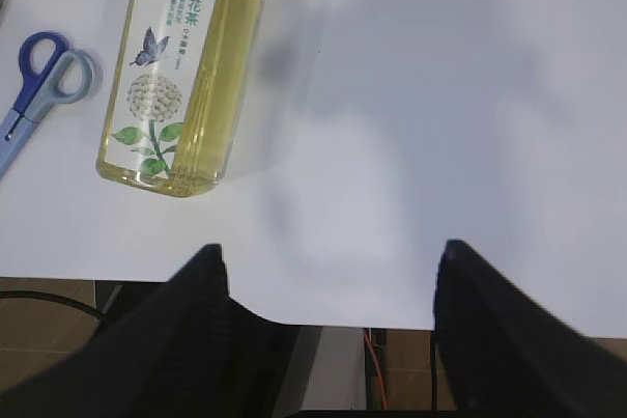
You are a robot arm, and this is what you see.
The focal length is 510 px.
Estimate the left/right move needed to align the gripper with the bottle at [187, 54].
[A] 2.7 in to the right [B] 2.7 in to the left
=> B
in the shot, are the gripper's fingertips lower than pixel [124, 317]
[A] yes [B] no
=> B
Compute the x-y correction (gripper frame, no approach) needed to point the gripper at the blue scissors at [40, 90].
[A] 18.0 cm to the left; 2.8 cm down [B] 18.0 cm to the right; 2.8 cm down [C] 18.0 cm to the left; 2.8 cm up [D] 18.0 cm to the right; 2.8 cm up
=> A
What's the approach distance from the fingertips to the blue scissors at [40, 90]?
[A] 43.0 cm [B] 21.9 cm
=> B
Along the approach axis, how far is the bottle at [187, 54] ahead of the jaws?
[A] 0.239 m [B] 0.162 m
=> B
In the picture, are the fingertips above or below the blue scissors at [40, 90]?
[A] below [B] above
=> A
